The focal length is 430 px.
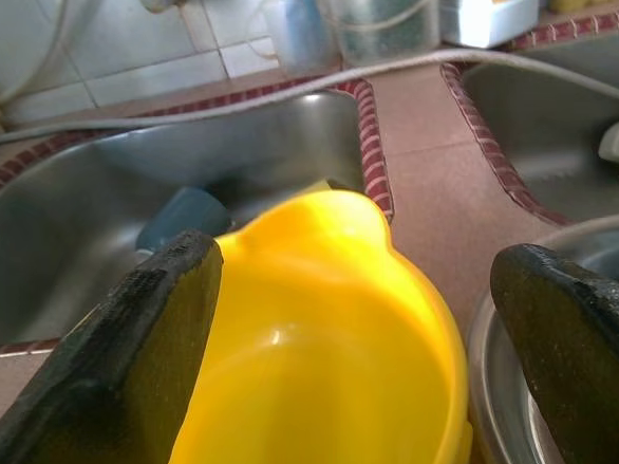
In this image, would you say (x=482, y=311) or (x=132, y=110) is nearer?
(x=482, y=311)

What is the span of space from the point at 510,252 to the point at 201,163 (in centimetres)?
45.4

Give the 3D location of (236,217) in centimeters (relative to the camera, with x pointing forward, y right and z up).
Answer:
(53.2, -9.1, 1.8)

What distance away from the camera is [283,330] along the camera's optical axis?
160 mm

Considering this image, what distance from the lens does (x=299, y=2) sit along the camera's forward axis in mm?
418

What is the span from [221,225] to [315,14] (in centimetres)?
24.4

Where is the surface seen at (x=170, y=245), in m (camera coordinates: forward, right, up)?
(0.089, -0.029, -0.003)

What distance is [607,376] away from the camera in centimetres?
6.4

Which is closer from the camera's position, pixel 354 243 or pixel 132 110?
pixel 354 243

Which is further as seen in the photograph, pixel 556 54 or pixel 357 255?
pixel 556 54

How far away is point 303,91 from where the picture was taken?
0.435m

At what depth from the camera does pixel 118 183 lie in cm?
52.9

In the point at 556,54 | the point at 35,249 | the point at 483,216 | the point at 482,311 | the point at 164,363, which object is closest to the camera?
the point at 164,363

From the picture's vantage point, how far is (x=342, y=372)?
0.143m

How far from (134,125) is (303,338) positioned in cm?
41.7

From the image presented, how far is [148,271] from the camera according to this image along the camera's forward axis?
0.076 m

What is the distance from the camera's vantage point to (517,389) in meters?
0.127

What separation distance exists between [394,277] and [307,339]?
4.9cm

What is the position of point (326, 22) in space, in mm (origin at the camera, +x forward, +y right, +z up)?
(427, 18, 211)

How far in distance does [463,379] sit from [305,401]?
0.068 m

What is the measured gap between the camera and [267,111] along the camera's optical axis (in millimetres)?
458

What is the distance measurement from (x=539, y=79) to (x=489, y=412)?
0.394m

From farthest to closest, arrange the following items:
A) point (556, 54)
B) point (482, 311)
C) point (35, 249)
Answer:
point (35, 249), point (556, 54), point (482, 311)
